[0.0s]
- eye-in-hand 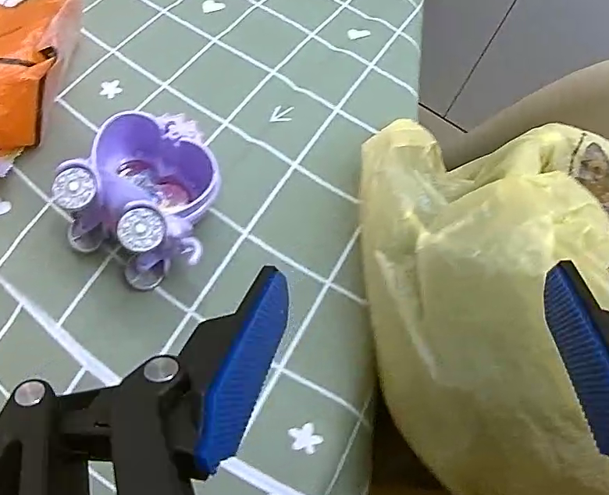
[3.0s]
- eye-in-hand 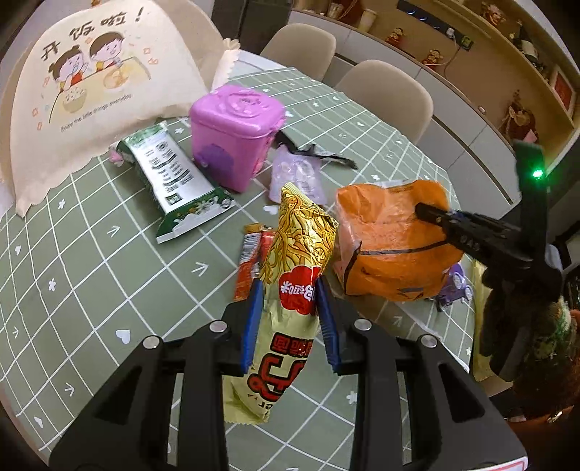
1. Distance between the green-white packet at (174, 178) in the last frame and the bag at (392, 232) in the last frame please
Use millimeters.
Straight line: 225 mm.
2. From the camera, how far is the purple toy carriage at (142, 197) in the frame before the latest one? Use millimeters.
Estimated at 190 mm.
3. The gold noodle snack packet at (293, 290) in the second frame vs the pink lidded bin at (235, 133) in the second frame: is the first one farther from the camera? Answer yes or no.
No.
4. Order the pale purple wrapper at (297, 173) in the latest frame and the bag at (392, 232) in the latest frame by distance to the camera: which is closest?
The bag is nearer.
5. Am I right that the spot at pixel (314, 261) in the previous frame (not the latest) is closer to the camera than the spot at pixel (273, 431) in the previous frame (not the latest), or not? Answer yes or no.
No.
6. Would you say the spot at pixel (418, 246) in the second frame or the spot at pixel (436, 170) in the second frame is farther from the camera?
That's the spot at pixel (436, 170) in the second frame.
